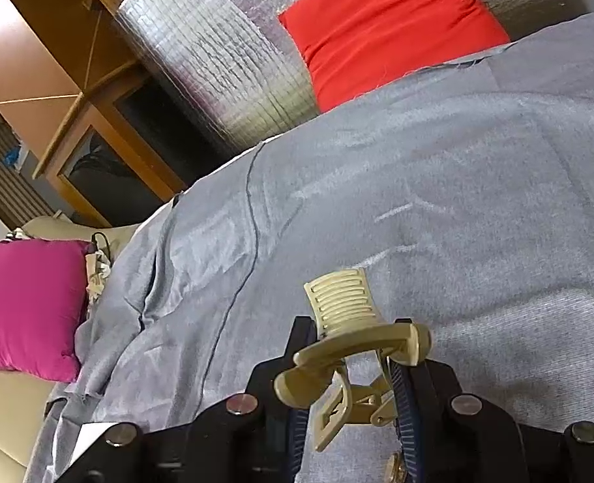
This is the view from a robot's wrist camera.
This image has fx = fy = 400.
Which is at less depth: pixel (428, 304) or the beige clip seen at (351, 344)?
The beige clip seen at (351, 344)
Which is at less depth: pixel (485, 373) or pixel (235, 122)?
Pixel (485, 373)
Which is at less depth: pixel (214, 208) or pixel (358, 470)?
Pixel (358, 470)
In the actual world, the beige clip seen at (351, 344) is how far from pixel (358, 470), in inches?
Roughly 7 in
